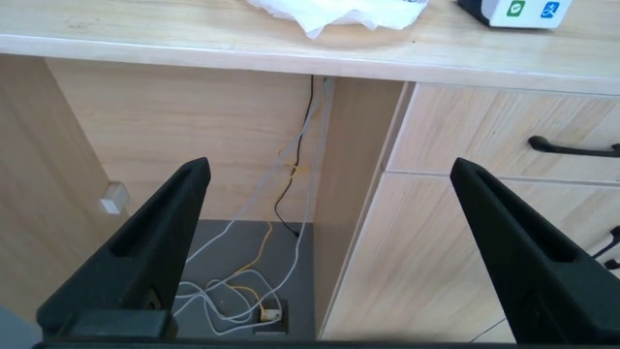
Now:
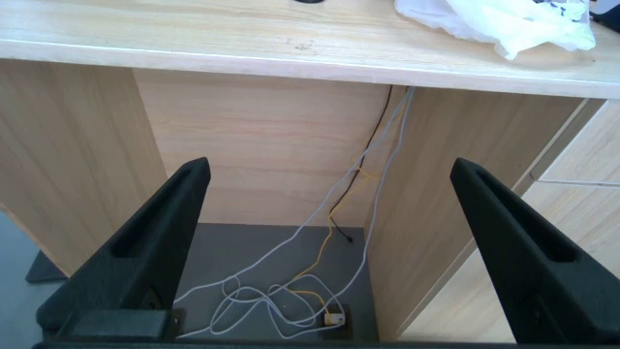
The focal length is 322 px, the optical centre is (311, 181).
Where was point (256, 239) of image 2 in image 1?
[201, 234]
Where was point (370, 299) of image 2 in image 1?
[311, 294]
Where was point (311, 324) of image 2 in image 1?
[246, 320]
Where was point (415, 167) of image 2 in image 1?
[333, 160]
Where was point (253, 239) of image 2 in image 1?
[198, 234]
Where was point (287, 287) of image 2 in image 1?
[226, 282]
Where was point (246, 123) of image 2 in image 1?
[172, 115]
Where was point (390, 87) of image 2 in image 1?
[312, 78]
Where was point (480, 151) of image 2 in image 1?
[361, 142]
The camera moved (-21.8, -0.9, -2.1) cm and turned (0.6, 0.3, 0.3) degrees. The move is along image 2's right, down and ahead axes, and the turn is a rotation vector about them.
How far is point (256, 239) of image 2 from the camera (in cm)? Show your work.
In image 1: (201, 234)
Lens distortion: small
Corrected for the turn = (201, 234) rotated by (-0.6, -0.3, -0.3) degrees = (199, 238)
Parallax in x = 199 - 256 = -57 px
Pixels from centre = 199 - 311 = -112 px
Depth = (focal length * move right - pixels from centre * move ahead) / parallax = (322 * (-21.8) - (-112) * (-2.1)) / (-57) = (-7019.6 - 235.2) / (-57) = -7254.8 / (-57) = 127.3 cm
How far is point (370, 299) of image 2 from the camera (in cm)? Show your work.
In image 1: (311, 294)
Lens distortion: small
Corrected for the turn = (311, 294) rotated by (-0.6, -0.3, -0.3) degrees = (310, 298)
Parallax in x = 310 - 370 = -60 px
Pixels from centre = 310 - 311 = -1 px
Depth = (focal length * move right - pixels from centre * move ahead) / parallax = (322 * (-21.8) - (-1) * (-2.1)) / (-60) = (-7019.6 - 2.1) / (-60) = -7021.7 / (-60) = 117.0 cm
